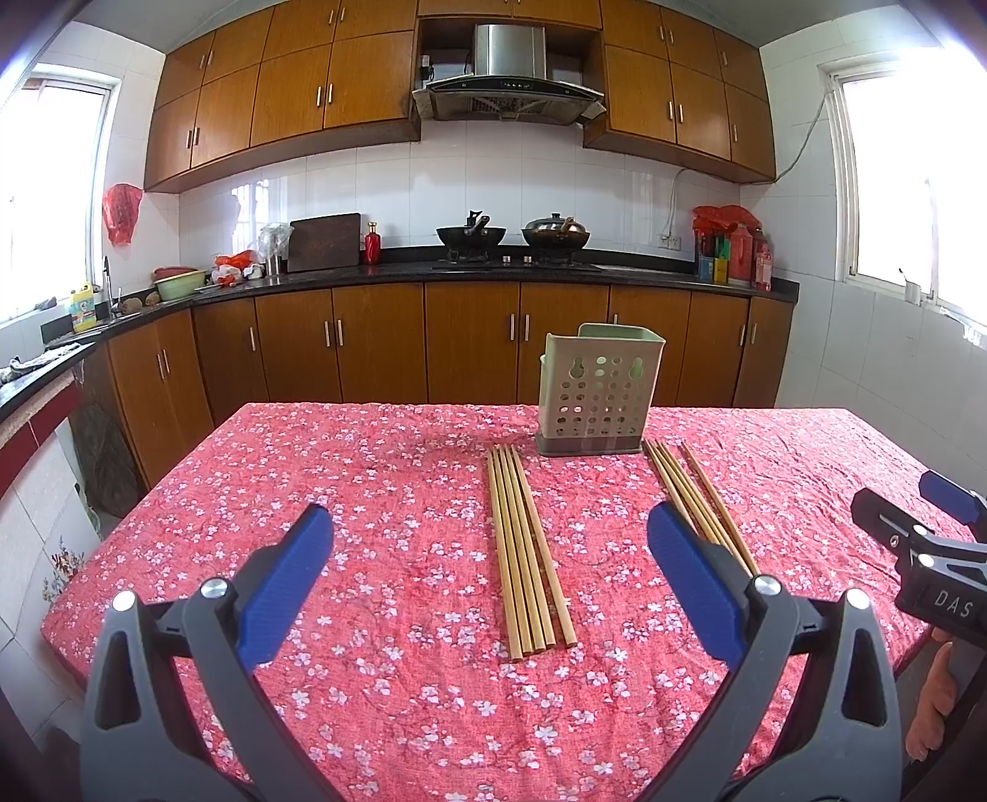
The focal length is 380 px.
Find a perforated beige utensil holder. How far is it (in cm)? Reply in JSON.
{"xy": [598, 374], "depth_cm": 40.1}
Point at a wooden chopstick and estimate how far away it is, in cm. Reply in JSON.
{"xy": [570, 638], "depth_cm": 21.0}
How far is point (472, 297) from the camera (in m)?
1.46
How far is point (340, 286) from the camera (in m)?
1.39
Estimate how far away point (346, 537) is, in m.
0.30
